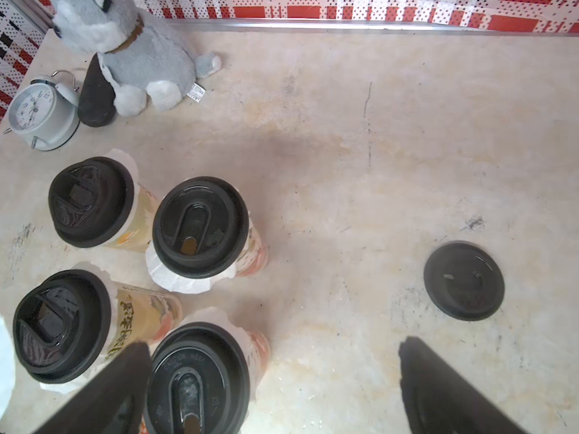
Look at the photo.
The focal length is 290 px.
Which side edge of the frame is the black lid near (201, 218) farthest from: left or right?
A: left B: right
B

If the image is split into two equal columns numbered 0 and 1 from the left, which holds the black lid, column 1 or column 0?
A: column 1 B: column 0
B

